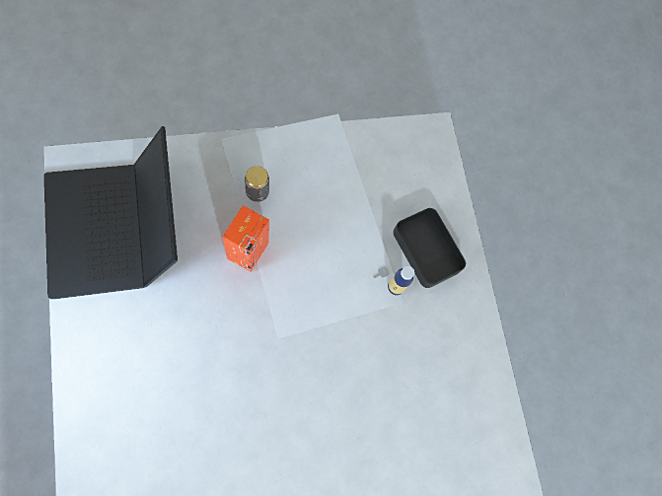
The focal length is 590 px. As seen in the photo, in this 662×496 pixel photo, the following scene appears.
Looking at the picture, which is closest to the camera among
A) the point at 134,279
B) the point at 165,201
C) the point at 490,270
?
the point at 165,201

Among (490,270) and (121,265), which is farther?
(490,270)

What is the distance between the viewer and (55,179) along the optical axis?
150.2 centimetres

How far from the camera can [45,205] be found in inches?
58.22

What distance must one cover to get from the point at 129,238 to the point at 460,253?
2.725 ft

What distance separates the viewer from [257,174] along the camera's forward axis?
4.823ft

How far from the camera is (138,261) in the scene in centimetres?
145.9

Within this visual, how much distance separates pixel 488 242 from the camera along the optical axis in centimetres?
225.4

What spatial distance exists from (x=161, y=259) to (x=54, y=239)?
30.7cm

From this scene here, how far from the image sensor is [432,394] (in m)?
1.442

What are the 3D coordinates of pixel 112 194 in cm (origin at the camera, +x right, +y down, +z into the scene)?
(-54.5, -13.3, 150.5)

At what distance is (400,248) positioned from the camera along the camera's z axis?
1555mm

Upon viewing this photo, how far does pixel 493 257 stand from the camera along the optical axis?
2.236m

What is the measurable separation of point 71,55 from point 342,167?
134.5cm

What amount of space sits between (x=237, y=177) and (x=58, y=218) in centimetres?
44.6

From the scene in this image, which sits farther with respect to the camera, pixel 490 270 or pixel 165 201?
pixel 490 270

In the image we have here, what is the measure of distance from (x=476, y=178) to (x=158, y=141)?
1.350m

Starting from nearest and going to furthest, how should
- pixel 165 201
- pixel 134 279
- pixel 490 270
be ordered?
pixel 165 201
pixel 134 279
pixel 490 270

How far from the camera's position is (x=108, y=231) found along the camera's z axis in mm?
1474

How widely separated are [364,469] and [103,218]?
879mm

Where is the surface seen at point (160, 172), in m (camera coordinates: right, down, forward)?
(-0.392, -0.174, 1.380)

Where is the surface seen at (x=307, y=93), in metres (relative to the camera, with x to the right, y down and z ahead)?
(-0.093, -0.614, 2.374)

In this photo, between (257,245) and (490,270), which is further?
(490,270)
